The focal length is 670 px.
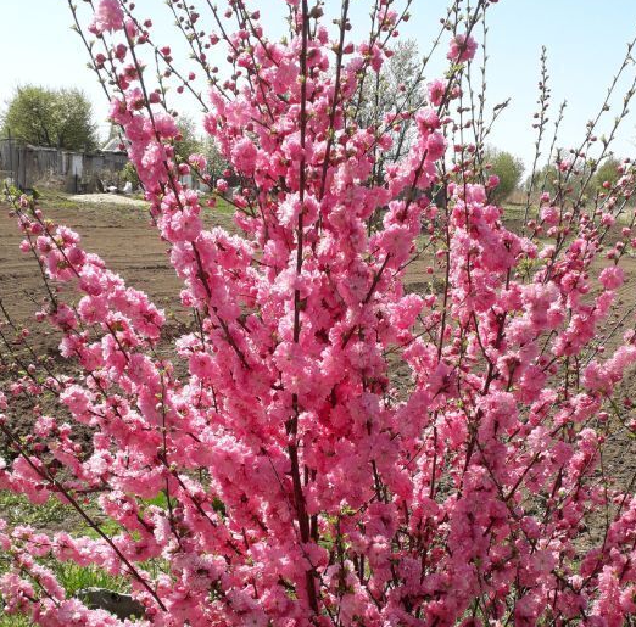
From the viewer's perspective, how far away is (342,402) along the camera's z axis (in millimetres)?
2332

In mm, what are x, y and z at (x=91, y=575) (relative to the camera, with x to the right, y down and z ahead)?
(-1397, 1615, 4253)

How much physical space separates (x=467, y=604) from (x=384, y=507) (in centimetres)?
42

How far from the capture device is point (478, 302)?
7.85 feet

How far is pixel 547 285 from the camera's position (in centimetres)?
233

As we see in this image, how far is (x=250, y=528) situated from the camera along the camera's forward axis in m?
2.49

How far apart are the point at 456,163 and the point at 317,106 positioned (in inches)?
28.6

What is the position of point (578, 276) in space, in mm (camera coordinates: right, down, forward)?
(1086, -154, 2802)

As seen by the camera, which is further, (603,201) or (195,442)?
(603,201)

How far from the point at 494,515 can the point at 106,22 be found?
201cm

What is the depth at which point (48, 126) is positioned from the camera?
164 ft

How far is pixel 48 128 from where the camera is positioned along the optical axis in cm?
5024

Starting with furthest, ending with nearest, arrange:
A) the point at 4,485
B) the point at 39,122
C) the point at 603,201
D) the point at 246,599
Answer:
the point at 39,122 → the point at 603,201 → the point at 4,485 → the point at 246,599

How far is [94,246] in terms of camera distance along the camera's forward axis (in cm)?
1609

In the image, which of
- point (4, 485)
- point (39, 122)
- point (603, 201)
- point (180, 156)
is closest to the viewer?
point (180, 156)

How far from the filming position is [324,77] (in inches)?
108

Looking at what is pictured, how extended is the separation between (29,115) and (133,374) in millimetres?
54716

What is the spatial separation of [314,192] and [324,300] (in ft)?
1.43

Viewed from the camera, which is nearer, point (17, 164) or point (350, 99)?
point (350, 99)

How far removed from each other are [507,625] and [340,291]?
2.08m

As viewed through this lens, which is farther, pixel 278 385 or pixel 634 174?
pixel 634 174

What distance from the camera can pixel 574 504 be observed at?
3.16 metres

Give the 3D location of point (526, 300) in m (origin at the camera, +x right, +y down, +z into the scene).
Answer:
(0.73, -0.05, 2.34)
